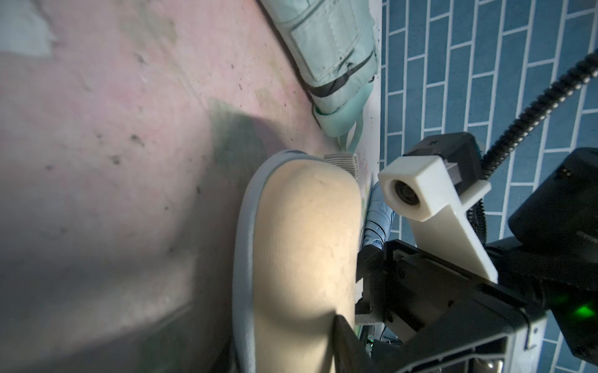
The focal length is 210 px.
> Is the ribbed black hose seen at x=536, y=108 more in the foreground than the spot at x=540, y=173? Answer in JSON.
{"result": true}
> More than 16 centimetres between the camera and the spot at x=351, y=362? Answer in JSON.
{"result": false}
